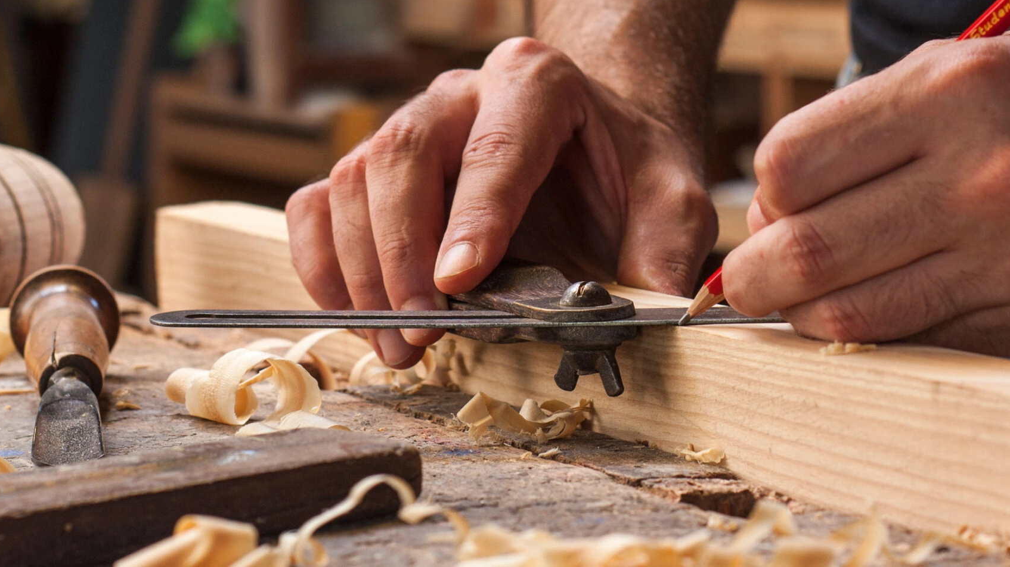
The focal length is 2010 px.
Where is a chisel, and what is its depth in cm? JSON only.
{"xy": [65, 357], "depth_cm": 58.0}
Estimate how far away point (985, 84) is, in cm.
48.8
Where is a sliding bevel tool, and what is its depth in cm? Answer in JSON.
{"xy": [501, 320], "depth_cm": 54.1}
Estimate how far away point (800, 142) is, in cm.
49.9
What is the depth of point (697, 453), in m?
0.53
